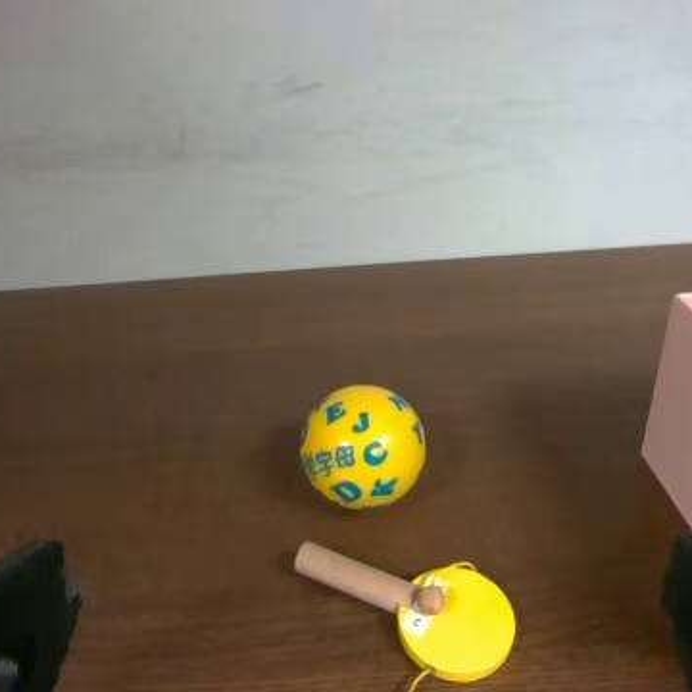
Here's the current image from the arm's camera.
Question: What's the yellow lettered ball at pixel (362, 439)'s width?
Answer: about 64 mm

